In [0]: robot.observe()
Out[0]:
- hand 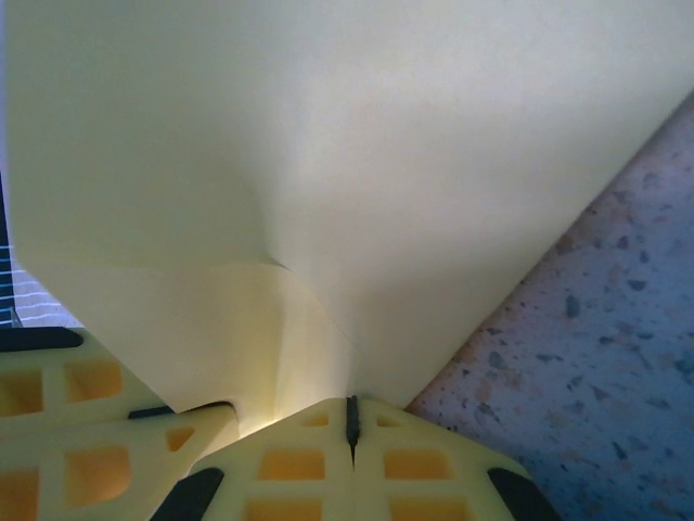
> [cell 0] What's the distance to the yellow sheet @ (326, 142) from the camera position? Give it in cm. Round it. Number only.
7
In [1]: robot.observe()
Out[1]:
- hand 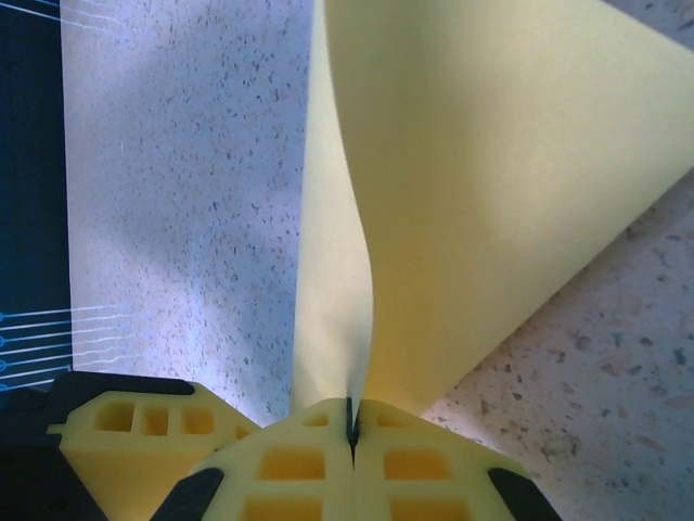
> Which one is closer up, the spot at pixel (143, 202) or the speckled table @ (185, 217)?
speckled table @ (185, 217)
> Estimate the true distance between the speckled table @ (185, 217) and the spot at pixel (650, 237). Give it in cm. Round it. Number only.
22
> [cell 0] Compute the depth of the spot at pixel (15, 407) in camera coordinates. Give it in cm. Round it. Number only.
8
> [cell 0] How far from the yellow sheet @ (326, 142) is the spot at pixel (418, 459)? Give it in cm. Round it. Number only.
6
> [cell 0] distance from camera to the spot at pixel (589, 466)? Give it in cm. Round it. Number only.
6
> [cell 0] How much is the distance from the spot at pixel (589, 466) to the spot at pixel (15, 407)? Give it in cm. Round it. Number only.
10
